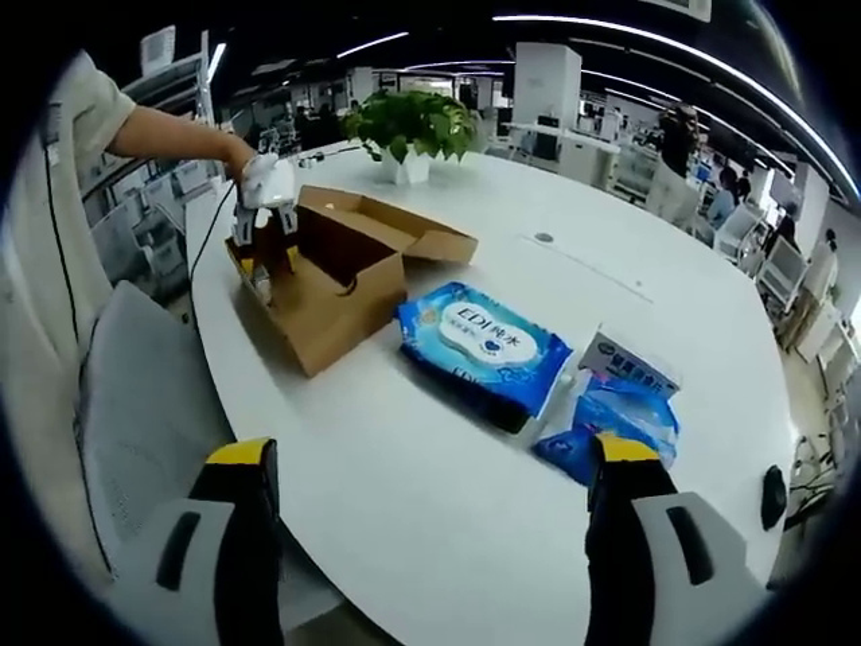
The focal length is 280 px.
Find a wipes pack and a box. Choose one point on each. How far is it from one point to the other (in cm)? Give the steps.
Wipes pack: pixel (501, 362), depth ≈ 25.3 cm
Box: pixel (345, 312), depth ≈ 28.6 cm
Offset in the image plane ≈ 16.1 cm
Depth offset = 28.6 - 25.3 = 3.3 cm
Total distance = sqrt(offset in the image plane^2 + depth offset^2) = sqrt(16.1^2 + 3.3^2) = 16.4 cm
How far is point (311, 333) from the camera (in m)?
0.26
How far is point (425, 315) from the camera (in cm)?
30.8
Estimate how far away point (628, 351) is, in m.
0.24
